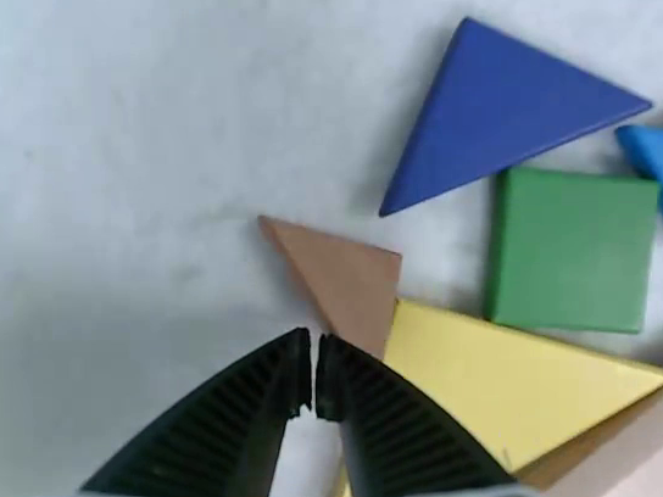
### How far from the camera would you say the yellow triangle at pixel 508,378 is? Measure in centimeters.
14.4

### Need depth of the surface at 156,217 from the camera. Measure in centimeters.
14.8

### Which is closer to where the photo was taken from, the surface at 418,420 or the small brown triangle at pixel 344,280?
surface at 418,420

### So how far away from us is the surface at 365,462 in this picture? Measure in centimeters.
8.9

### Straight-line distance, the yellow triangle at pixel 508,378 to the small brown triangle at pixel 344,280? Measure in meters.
0.051

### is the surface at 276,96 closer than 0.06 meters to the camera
No.

